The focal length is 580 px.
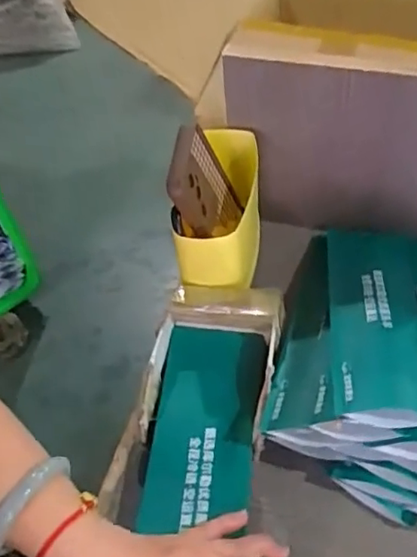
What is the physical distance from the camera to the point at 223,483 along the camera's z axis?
45.1 cm

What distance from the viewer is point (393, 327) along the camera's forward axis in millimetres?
468

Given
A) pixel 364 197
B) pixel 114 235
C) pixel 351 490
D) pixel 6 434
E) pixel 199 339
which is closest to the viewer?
pixel 6 434

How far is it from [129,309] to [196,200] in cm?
96.6

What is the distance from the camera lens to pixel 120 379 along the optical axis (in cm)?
128.0

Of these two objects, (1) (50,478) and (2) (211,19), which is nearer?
(1) (50,478)

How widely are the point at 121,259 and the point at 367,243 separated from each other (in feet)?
3.60

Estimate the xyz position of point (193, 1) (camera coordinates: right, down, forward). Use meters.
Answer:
(-0.027, -0.495, 1.048)

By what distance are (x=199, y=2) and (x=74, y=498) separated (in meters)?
0.92

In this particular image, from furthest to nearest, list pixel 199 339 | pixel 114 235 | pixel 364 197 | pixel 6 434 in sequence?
1. pixel 114 235
2. pixel 364 197
3. pixel 199 339
4. pixel 6 434

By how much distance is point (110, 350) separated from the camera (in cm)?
141.0

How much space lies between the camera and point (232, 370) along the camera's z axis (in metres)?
0.52

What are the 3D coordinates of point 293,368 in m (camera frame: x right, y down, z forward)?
(0.071, 0.074, 0.482)

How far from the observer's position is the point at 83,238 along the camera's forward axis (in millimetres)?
1756

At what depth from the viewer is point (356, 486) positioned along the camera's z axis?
445mm

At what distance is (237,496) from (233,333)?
146 millimetres

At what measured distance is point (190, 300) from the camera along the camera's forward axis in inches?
20.73

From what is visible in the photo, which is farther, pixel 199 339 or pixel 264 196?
pixel 264 196

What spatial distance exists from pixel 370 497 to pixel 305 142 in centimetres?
33.3

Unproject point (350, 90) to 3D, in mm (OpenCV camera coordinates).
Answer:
(126, -167, 512)

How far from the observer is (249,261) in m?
0.51

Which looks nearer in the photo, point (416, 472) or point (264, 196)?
point (416, 472)

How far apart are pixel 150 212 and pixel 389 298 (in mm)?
1243
